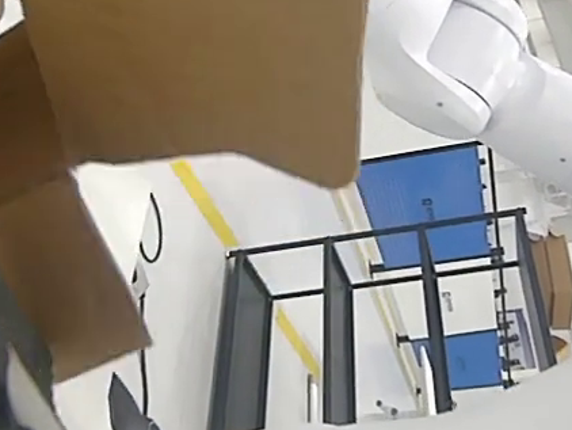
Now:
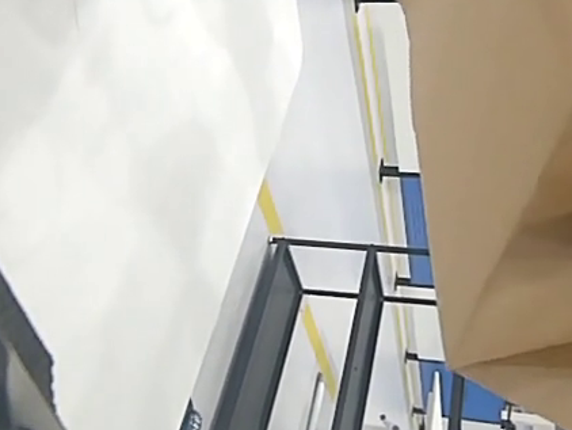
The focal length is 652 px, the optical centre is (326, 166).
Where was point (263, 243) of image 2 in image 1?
[220, 258]
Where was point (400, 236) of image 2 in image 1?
[363, 222]
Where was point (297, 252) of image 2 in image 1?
[257, 261]
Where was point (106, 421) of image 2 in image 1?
out of view
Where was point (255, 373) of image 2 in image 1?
[239, 381]
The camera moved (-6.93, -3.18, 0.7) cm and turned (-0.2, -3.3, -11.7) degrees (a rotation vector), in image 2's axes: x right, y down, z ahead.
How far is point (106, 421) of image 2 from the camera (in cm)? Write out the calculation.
In image 1: out of view, so can't triangulate
Estimated depth: about 36.5 cm
